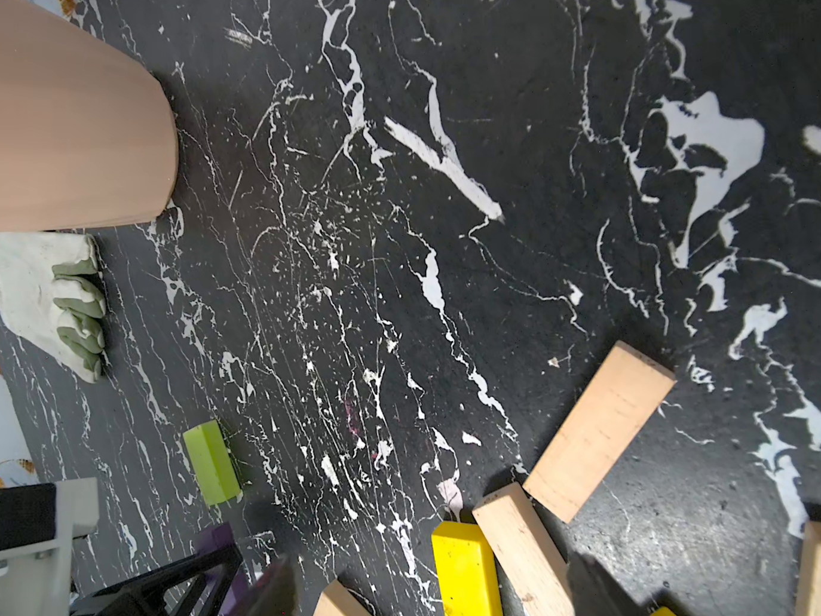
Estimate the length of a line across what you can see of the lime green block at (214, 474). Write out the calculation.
Real span ≈ 5.9 cm
Opposite edges: (198, 426), (224, 501)
Apparent span = √((224 − 198)² + (501 − 426)²) = 79 px
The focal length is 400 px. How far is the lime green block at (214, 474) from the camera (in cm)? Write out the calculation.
Distance from the camera = focal length × real span ÷ apparent span = 400 × 5.9 ÷ 79 = 29.9 cm
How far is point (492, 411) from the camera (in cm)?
20.5
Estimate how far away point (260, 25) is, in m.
0.242
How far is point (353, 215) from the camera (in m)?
0.229
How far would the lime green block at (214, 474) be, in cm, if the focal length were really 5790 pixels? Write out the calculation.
Distance from the camera = focal length × real span ÷ apparent span = 5790 × 5.9 ÷ 79 = 432.4 cm
